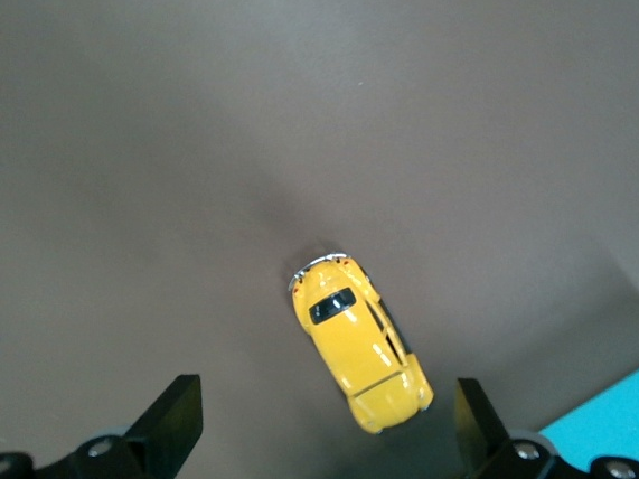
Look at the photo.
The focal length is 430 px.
What would it take, sideways and vertically, for the arm to point at the yellow beetle car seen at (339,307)?
Answer: right: 0.0 centimetres, then up: 1.0 centimetres
How far forward is the yellow beetle car, measured from the fingertips along where the gripper points?
A. 15.2 centimetres
B. 31.8 centimetres
C. 7.2 centimetres
Answer: C.
